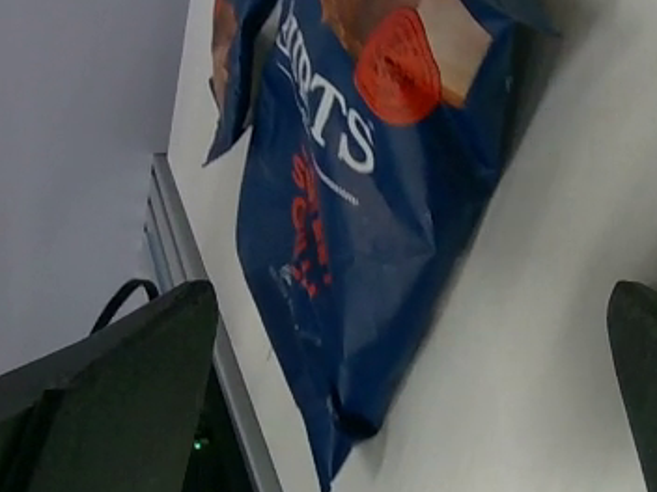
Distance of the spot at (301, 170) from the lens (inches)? 10.6 in
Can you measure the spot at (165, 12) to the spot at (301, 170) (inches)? 13.9 in
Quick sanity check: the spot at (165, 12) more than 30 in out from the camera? Nope
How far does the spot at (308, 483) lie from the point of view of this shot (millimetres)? 311 mm
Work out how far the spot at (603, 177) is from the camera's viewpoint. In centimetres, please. 15.3 cm
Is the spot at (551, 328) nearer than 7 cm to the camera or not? Nope
